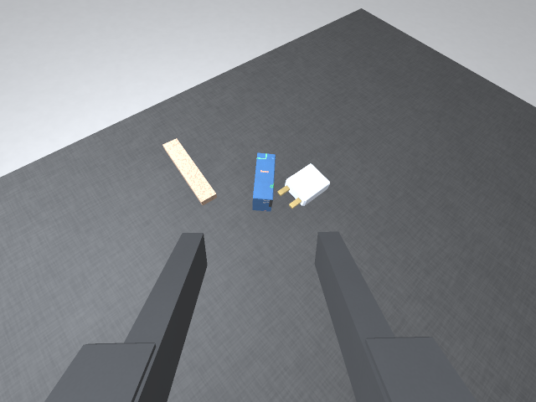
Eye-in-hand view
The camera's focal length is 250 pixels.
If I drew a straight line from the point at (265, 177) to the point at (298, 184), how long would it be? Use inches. 1.7 inches.
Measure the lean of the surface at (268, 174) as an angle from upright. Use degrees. 90°.
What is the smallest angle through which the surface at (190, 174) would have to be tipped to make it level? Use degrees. 1°.
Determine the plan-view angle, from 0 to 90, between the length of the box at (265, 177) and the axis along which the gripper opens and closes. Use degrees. 86°.
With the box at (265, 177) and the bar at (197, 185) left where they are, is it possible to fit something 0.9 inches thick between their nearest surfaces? Yes.
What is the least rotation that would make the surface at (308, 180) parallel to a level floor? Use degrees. 0°.
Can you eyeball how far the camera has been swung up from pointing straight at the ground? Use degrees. 28°.
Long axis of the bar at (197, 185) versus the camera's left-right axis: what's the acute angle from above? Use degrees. 54°.
